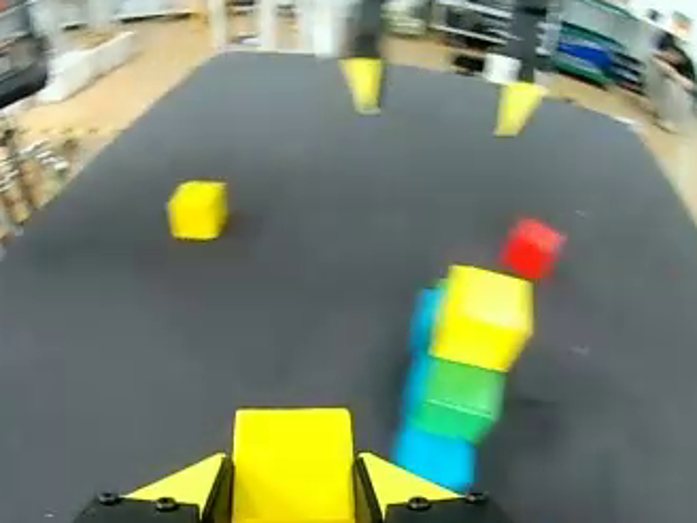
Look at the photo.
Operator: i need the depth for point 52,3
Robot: It's about 2.60 meters away.
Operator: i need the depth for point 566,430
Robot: It's about 0.23 meters away.
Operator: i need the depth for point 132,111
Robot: It's about 2.15 meters away.
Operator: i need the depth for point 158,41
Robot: It's about 3.16 meters away.
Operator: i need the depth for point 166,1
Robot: It's about 3.66 meters away.
